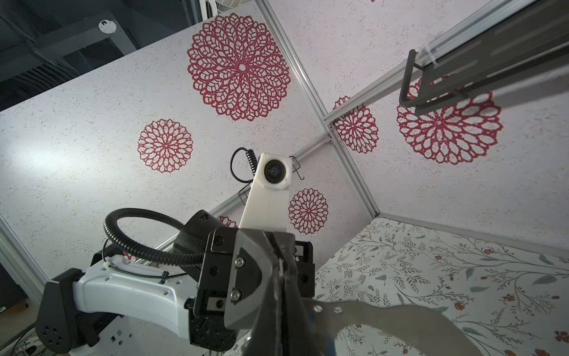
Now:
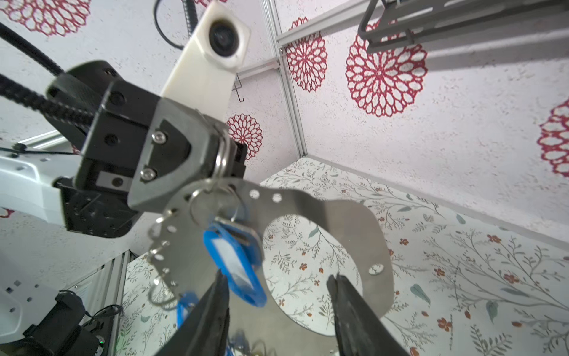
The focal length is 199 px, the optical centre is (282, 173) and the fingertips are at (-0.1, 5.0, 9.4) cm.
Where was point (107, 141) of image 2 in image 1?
[211, 272]
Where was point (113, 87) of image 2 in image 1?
[215, 233]
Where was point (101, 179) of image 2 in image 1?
[209, 303]
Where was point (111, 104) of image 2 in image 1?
[215, 246]
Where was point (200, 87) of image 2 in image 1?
[265, 210]
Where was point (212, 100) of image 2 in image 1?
[275, 215]
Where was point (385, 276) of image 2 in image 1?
out of view
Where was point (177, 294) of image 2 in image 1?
out of view
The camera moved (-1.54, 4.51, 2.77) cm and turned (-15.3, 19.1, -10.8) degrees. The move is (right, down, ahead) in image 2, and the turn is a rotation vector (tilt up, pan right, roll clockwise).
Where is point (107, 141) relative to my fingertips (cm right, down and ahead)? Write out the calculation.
In image 1: (211, 272)
Lens distortion: small, but non-square pixels can throw off triangulation
Estimated depth: about 12.1 cm
Right of the camera: about -10.7 cm
Down from the camera: about -1.8 cm
From the fingertips = (right, down, depth) - fingertips = (-10.7, -1.8, 12.1) - (-0.1, 5.0, 9.4) = (-10.6, -6.8, 2.7) cm
Between the fingers? no
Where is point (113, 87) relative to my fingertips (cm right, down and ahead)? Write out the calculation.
In image 1: (215, 233)
Lens distortion: small, but non-square pixels can throw off triangulation
Estimated depth: about 11.7 cm
Right of the camera: about -10.0 cm
Down from the camera: about -4.7 cm
From the fingertips = (right, down, depth) - fingertips = (-10.0, -4.7, 11.7) - (-0.1, 5.0, 9.4) = (-9.9, -9.7, 2.3) cm
Between the fingers? no
